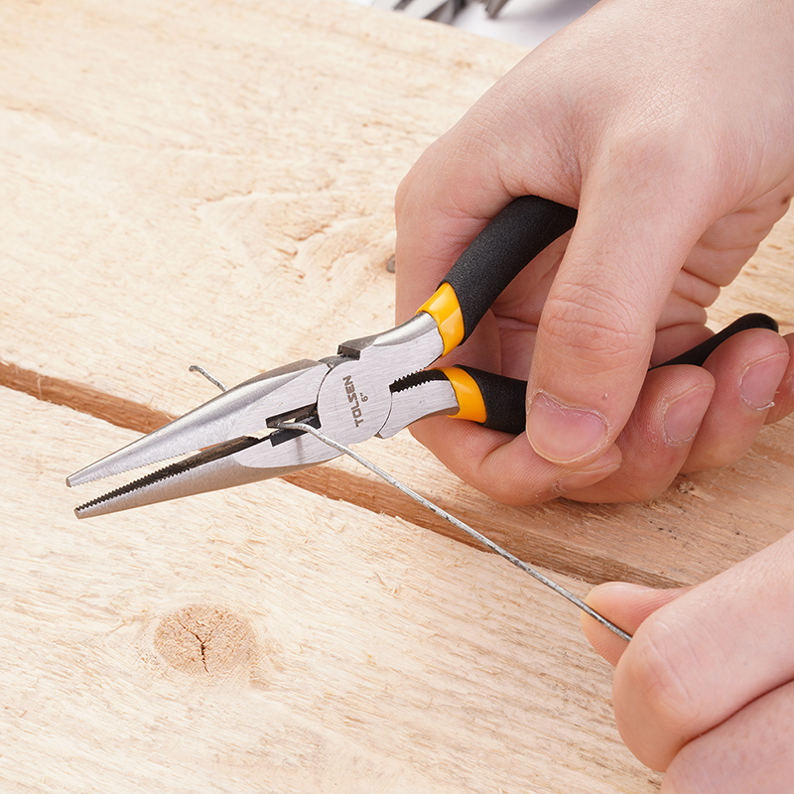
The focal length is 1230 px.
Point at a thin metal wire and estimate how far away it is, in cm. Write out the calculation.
Position in the image: (458, 523)
Edges: (285, 422), (630, 636)
Size in the image = √((630 - 285)² + (636 - 422)²) = 406 px
True size ≈ 9.0 cm
Depth = focal length · true size / size in the image = 1230 · 9.0 / 406 = 27.3 cm
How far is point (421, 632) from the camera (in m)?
0.302
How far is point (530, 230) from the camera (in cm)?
32.0
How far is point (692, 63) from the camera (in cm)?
30.1
